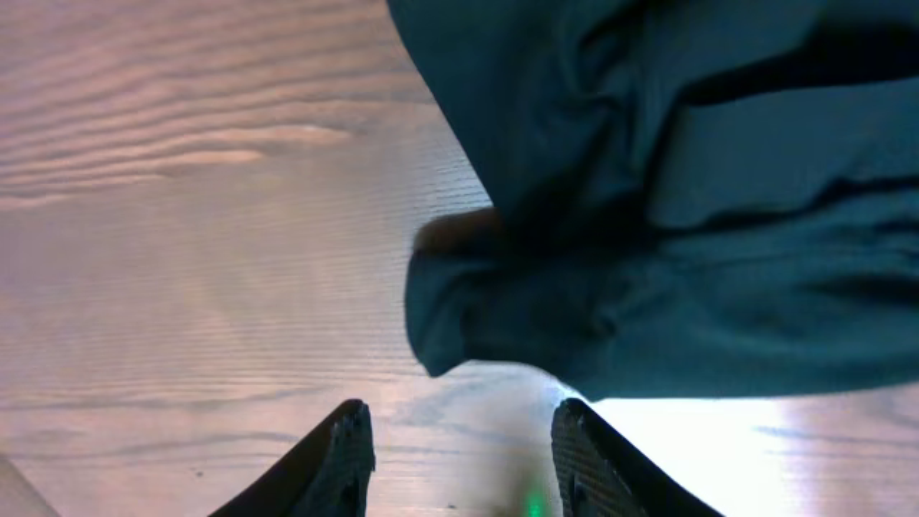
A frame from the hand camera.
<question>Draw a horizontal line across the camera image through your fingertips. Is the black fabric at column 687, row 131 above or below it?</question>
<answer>Above.</answer>
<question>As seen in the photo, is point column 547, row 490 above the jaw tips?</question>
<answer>No.</answer>
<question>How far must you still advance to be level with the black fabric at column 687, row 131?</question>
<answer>4.9 in.</answer>
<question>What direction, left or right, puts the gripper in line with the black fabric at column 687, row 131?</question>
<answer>Right.</answer>
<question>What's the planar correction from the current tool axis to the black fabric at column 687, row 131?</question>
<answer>Right 3.7 in, up 1.4 in.</answer>
